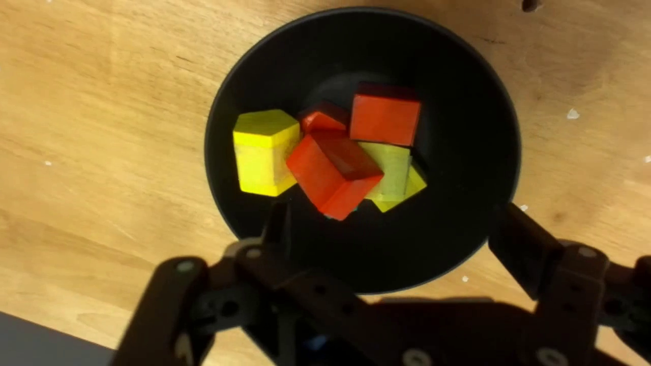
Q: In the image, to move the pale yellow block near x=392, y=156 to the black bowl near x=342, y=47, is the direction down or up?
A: up
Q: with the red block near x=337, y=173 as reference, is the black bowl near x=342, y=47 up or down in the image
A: up
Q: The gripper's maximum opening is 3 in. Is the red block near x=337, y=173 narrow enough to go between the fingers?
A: yep
